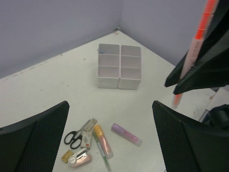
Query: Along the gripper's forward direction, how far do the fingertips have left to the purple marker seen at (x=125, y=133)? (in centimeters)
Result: 12.7 cm.
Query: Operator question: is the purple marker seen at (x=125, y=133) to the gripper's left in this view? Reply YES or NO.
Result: NO.
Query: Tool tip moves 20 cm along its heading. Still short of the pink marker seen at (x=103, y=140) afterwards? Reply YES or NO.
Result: NO.
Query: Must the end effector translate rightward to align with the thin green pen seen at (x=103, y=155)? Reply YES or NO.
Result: NO.
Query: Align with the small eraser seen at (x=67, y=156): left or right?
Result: Left.
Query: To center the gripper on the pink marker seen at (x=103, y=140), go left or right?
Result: Left.
